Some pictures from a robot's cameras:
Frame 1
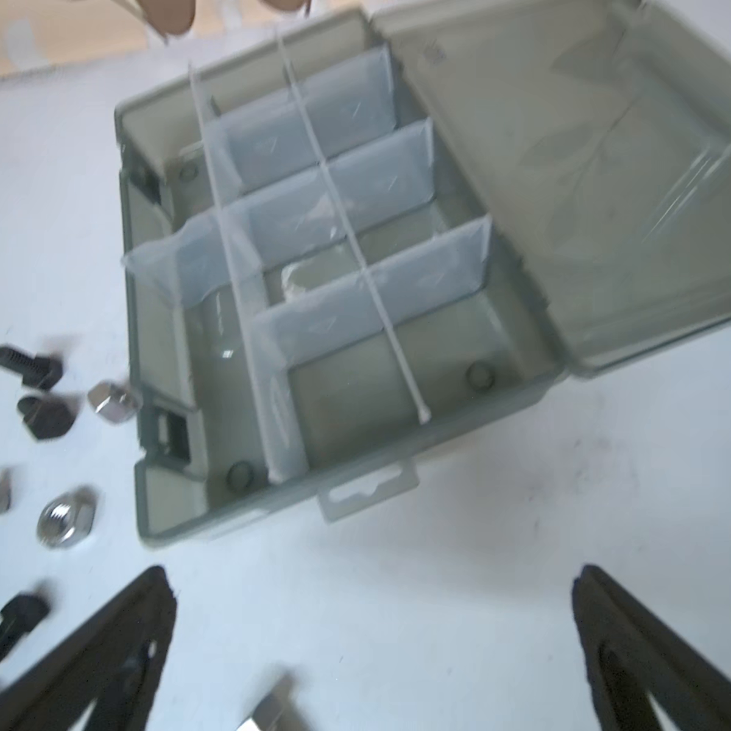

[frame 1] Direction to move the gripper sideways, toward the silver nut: left.
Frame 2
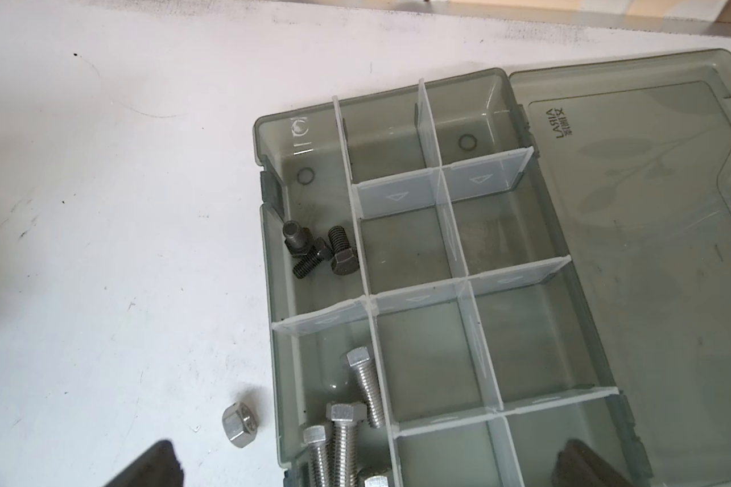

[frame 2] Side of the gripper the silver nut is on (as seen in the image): left
